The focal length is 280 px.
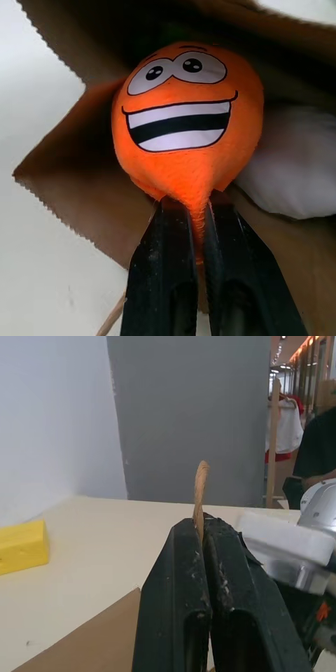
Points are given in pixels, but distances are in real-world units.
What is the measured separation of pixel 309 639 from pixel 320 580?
34mm

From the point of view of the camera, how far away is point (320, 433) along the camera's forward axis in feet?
2.91

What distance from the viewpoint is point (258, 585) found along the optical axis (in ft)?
0.20

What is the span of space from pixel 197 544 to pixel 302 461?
966 millimetres

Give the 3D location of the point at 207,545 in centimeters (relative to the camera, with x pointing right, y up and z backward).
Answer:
(1.1, -1.1, -7.5)

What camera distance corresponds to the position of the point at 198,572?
2.49 inches

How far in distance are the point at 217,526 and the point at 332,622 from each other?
0.12 m

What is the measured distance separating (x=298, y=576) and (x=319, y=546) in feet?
0.06

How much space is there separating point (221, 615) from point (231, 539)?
2.2 centimetres

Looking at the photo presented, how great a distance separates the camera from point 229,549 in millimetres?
70

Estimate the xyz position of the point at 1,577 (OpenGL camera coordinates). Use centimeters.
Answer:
(-28.4, -12.7, -47.8)

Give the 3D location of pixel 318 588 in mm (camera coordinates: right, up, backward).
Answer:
(72, -41, -129)

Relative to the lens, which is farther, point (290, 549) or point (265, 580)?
point (290, 549)

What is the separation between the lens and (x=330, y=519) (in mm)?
194

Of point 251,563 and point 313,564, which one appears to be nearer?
point 251,563

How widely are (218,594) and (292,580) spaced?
85 mm

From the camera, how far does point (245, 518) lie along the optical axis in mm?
145

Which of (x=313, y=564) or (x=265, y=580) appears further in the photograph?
(x=313, y=564)

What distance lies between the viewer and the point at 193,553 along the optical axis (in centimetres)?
6.9

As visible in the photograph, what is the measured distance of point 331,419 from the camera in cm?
88.0

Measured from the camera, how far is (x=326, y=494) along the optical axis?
214mm
